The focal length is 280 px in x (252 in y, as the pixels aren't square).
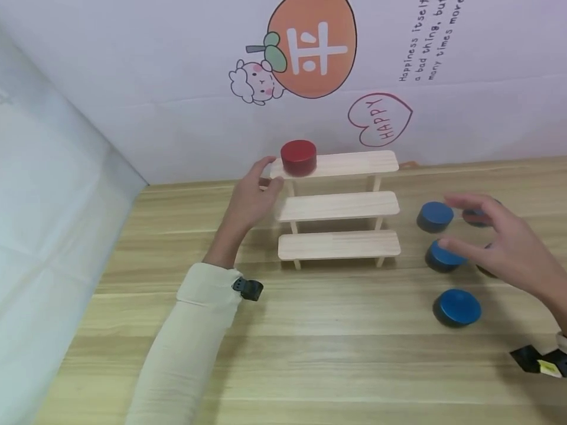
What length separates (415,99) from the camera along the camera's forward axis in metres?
0.559

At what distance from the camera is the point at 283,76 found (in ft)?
1.418

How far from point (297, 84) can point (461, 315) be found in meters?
0.449

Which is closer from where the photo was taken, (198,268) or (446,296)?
(198,268)

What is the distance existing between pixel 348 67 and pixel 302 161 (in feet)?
0.547

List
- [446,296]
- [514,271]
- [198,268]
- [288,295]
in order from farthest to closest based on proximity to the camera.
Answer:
[288,295] → [446,296] → [198,268] → [514,271]

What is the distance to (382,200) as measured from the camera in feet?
1.462

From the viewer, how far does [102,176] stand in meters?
0.578

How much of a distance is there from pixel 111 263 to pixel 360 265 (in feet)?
1.604

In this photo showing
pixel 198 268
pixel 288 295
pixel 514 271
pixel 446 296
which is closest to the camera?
pixel 514 271

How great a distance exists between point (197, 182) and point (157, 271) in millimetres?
242

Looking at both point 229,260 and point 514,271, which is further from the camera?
point 229,260

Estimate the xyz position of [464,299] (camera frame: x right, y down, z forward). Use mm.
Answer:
(259, 139, 400)

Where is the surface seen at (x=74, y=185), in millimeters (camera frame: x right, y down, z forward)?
(-374, -54, 508)

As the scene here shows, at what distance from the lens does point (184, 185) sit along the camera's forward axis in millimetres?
665

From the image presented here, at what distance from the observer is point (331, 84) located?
1.438 feet

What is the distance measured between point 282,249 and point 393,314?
209 mm

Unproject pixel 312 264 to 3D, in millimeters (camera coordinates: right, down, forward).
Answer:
(53, 104, 506)

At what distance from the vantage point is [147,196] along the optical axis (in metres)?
0.661

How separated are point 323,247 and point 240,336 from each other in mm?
206

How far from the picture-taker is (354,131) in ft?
1.734

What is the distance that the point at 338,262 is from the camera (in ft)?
1.652

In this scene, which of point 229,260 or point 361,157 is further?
point 361,157
